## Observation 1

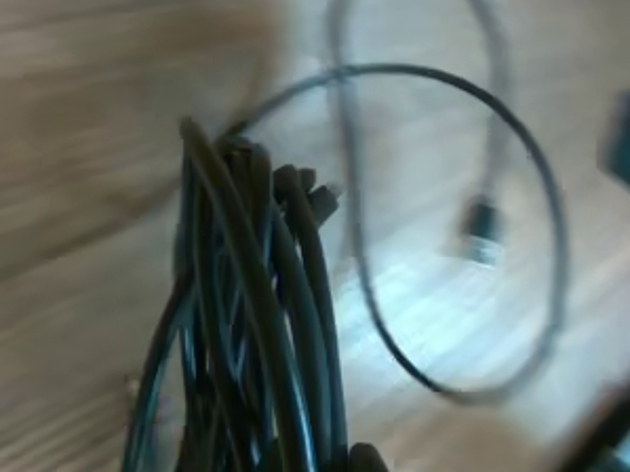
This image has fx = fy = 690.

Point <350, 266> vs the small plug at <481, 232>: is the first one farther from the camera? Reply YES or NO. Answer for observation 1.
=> NO
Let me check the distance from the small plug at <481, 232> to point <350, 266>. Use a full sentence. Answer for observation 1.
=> Measured point to point, the small plug at <481, 232> and point <350, 266> are 0.093m apart.
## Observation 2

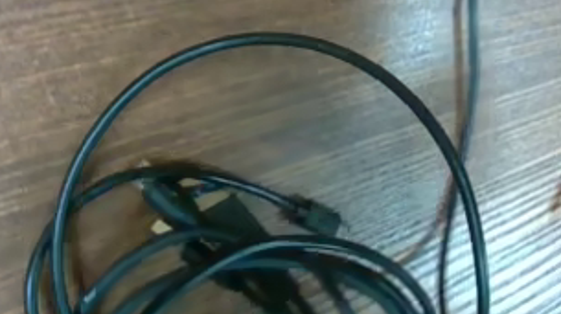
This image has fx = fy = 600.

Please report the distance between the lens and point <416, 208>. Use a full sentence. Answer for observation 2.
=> The depth of point <416, 208> is 0.247m.
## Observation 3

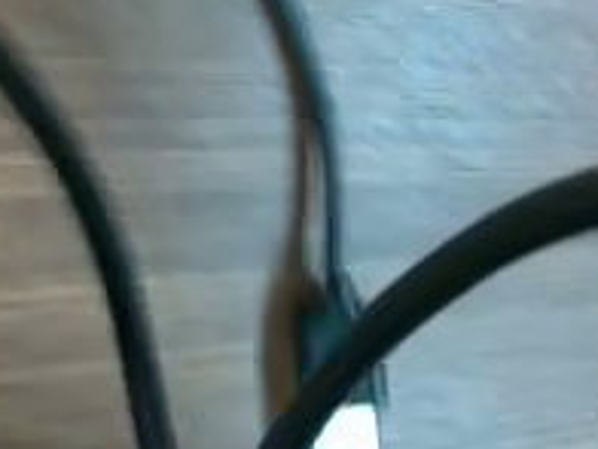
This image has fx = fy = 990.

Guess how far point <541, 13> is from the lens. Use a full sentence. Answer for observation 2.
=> The camera sees point <541, 13> at a depth of 0.267m.
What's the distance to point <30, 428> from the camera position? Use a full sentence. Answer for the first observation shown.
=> The camera sees point <30, 428> at a depth of 0.204m.
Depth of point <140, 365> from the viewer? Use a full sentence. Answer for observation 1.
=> Relative to the camera, point <140, 365> sits at a depth of 0.225m.
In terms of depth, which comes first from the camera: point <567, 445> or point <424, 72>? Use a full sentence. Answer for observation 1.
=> Comparing point <567, 445> with point <424, 72>, the nearer to the camera is point <424, 72>.
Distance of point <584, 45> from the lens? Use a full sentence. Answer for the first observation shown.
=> Along the camera's viewing axis, point <584, 45> is 0.386m out.
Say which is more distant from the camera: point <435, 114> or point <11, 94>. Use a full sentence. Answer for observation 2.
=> Comparing point <435, 114> with point <11, 94>, the object at greater depth is point <435, 114>.
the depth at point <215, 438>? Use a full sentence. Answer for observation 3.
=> Point <215, 438> is at a depth of 0.169m.
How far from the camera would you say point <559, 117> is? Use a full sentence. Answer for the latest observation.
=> As far as I can tell, point <559, 117> is 0.194m from the camera.
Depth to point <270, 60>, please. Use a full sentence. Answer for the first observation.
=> Point <270, 60> has a depth from the camera of 0.240m.
